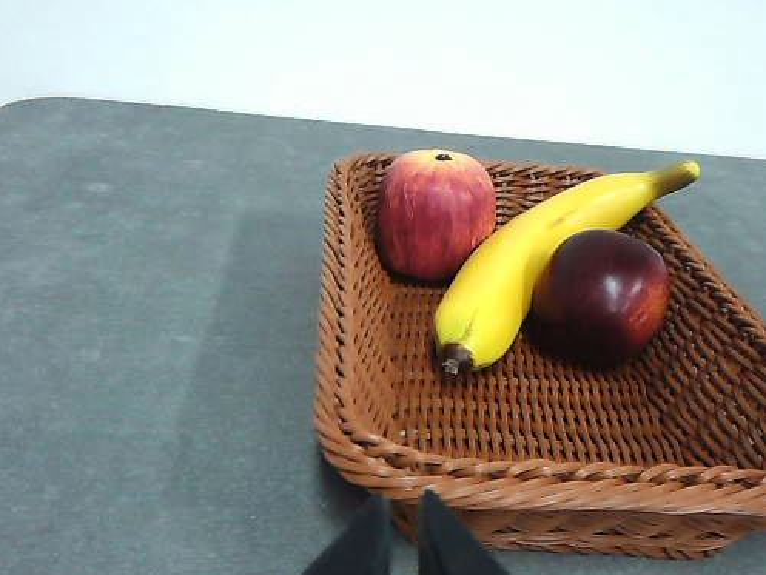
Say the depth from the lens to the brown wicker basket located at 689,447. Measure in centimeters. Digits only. 30.9
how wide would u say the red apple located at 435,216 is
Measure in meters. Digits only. 0.066
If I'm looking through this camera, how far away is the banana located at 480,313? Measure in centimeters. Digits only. 32.5
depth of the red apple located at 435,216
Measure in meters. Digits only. 0.381
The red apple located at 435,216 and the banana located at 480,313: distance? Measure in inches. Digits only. 3.2
